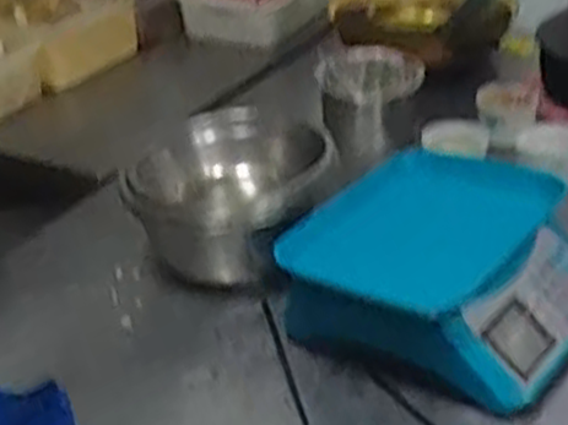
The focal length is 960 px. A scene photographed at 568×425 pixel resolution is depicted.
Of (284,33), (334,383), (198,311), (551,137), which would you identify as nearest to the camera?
(334,383)

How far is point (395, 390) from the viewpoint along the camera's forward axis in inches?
35.35

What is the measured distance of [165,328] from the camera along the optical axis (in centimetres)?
104.1

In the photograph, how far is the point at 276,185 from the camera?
3.421 feet

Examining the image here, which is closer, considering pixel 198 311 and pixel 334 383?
pixel 334 383

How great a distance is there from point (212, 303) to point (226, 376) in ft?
0.385

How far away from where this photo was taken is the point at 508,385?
2.819 feet

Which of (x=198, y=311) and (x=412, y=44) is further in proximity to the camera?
(x=412, y=44)

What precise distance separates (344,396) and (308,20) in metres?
0.825

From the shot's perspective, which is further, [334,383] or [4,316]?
[4,316]

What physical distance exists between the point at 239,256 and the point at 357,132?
336mm

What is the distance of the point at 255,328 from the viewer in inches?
39.85

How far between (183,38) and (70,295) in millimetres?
703

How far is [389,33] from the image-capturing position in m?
1.605

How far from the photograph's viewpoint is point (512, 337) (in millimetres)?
873

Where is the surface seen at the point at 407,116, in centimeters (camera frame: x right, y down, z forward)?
(16.9, -13.0, 130.4)

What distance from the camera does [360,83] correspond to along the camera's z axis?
1.317m

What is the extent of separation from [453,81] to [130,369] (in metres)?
0.599

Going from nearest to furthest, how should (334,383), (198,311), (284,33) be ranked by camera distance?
(334,383) < (198,311) < (284,33)

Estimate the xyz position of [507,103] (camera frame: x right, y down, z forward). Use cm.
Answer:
(30.1, -14.7, 129.1)

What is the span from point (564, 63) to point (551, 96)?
55 mm

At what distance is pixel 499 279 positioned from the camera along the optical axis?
90.1 cm

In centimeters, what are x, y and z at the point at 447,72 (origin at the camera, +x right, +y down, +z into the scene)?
(22.2, -19.1, 130.6)
